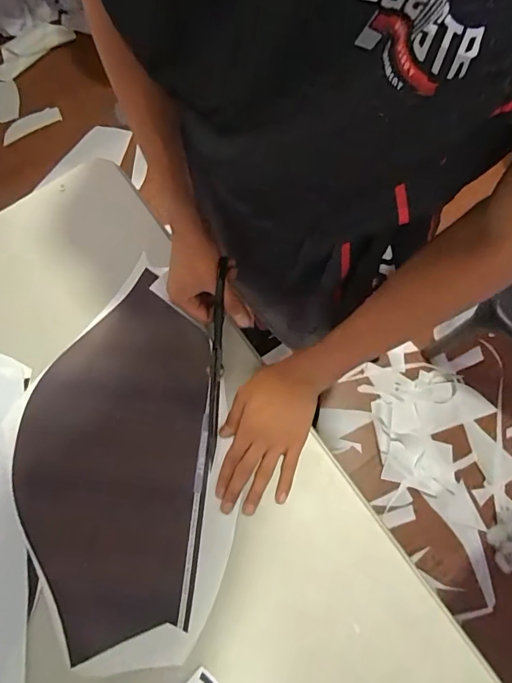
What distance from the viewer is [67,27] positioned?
5.770 feet

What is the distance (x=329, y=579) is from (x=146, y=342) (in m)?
0.346

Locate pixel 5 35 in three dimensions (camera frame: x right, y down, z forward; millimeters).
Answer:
(-1003, -1228, 1711)

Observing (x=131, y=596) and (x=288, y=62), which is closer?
(x=288, y=62)

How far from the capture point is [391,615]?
455 mm

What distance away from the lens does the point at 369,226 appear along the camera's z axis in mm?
375

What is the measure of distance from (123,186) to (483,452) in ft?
3.798

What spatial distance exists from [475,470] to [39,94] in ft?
6.611

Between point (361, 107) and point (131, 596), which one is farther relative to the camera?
point (131, 596)

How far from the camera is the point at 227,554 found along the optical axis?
19.09 inches

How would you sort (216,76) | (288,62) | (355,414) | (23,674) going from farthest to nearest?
1. (355,414)
2. (23,674)
3. (216,76)
4. (288,62)

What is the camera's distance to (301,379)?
45.7 cm

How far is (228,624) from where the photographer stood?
1.519 ft

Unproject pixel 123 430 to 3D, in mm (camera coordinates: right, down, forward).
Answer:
(-159, 106, 516)

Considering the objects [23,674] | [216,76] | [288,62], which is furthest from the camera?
[23,674]

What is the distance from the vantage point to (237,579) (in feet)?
1.569

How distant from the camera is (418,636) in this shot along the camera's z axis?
0.446 m

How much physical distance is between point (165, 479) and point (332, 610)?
22.9 centimetres

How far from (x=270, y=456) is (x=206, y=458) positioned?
0.078 m

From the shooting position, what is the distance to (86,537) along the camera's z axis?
0.479 meters

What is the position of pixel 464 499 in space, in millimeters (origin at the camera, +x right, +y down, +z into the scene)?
(570, 432, 1204)

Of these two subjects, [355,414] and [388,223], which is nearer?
[388,223]

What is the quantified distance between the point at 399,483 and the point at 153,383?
910 mm
